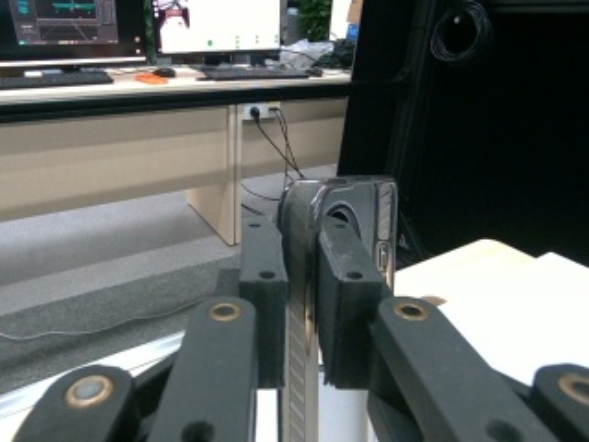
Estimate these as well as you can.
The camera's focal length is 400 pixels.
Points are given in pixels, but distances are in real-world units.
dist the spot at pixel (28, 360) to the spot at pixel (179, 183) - 0.81 m
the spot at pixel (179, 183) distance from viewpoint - 1.59 m
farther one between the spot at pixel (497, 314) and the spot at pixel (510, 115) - the spot at pixel (510, 115)
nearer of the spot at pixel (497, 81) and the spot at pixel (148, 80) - the spot at pixel (497, 81)
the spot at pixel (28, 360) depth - 1.19 m
